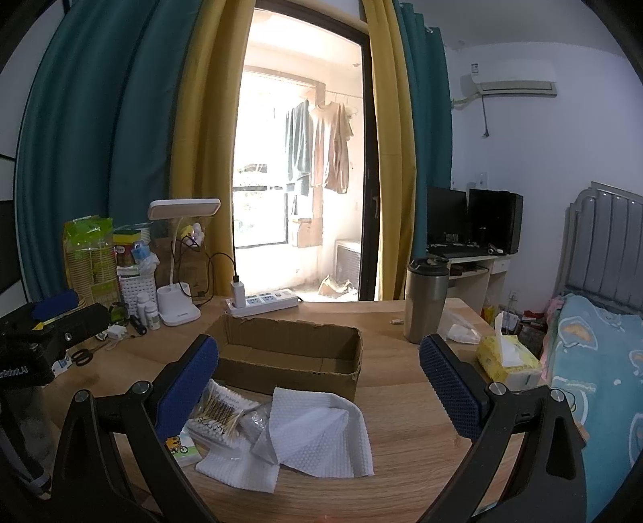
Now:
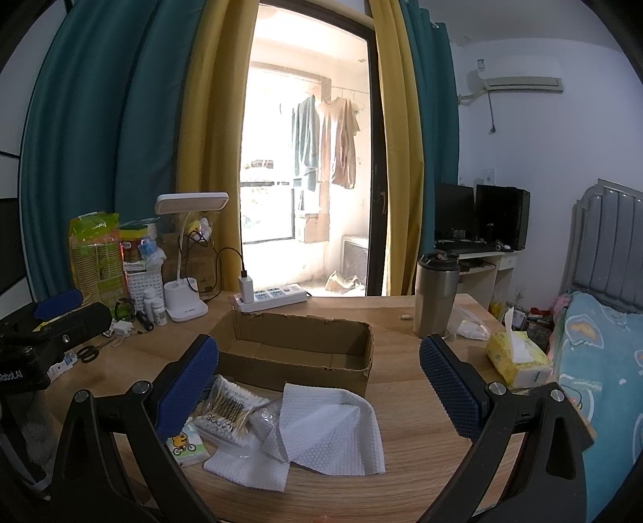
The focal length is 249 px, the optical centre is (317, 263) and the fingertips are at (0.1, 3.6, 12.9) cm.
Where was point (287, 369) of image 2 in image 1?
[277, 373]
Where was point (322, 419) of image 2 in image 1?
[311, 422]
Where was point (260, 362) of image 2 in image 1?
[250, 366]
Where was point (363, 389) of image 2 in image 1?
[352, 393]
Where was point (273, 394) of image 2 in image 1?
[263, 397]
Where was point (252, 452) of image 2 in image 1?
[243, 454]
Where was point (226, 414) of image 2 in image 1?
[217, 417]
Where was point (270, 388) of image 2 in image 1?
[260, 391]
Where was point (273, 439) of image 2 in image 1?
[262, 441]
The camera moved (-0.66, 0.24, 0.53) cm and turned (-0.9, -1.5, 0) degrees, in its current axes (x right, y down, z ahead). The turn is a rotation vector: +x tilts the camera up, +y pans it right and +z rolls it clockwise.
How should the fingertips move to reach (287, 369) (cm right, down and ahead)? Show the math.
In image 1: (277, 373)
Lens distortion: small
With the camera's turn undone = (277, 373) rotated by (0.9, 1.5, 0) degrees = (284, 368)
Disparity in x = 284 - 287 = -3 px, too small to triangulate
Depth by eye ~ 30.6 cm
Right of the camera ~ -4.0 cm
Down from the camera ~ 14.1 cm
Offset = (right, down, depth) - fingertips = (-4.0, 14.1, 30.6) - (0.1, 3.6, 12.9) = (-4.1, 10.5, 17.7) cm
Between the fingers? no
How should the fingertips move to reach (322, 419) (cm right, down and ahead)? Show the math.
In image 1: (311, 422)
Lens distortion: too large to triangulate
Depth by eye ~ 23.9 cm
Right of the camera ~ 0.5 cm
Down from the camera ~ 17.6 cm
Offset = (right, down, depth) - fingertips = (0.5, 17.6, 23.9) - (0.1, 3.6, 12.9) = (0.4, 14.0, 11.0) cm
Between the fingers? no
